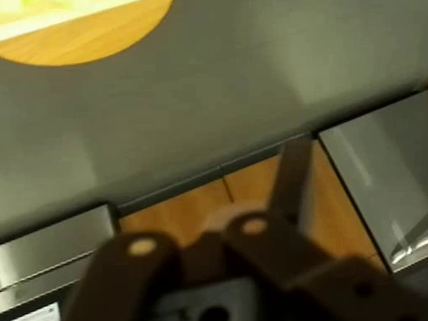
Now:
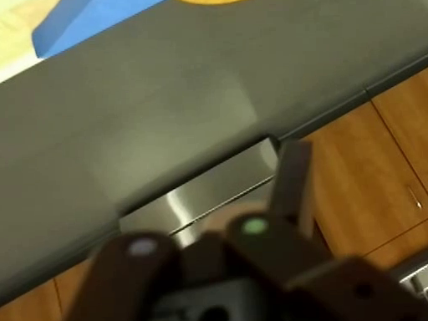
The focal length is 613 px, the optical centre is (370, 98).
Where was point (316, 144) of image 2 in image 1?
[159, 217]
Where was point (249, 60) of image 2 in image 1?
[94, 121]
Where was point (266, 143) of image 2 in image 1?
[103, 210]
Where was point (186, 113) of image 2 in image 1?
[13, 168]
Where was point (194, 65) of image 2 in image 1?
[29, 119]
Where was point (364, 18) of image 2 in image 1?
[226, 95]
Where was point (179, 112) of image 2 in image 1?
[4, 167]
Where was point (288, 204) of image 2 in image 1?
on the gripper
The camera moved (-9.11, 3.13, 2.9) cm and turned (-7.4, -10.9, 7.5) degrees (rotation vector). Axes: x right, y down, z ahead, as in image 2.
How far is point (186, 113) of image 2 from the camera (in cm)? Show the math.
In image 1: (13, 168)
Lens distortion: small
Corrected for the turn = (13, 168) rotated by (7.4, 10.9, -7.5) degrees = (163, 121)
Disparity in x = 163 - 186 = -23 px
Pixels from centre = 163 - 370 = -207 px
Depth = (focal length * move right - pixels from centre * move ahead) / disparity = (613 * (-9.11) - (-207) * 2.9) / (-23) = (-5584.43 - (-600.3)) / (-23) = -4984.13 / (-23) = 216.7 cm
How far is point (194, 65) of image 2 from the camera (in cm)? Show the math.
In image 1: (29, 119)
Lens distortion: small
Corrected for the turn = (29, 119) rotated by (7.4, 10.9, -7.5) degrees = (169, 75)
Disparity in x = 169 - 194 = -25 px
Pixels from centre = 169 - 370 = -201 px
Depth = (focal length * move right - pixels from centre * move ahead) / disparity = (613 * (-9.11) - (-201) * 2.9) / (-25) = (-5584.43 - (-582.9)) / (-25) = -5001.53 / (-25) = 200.1 cm
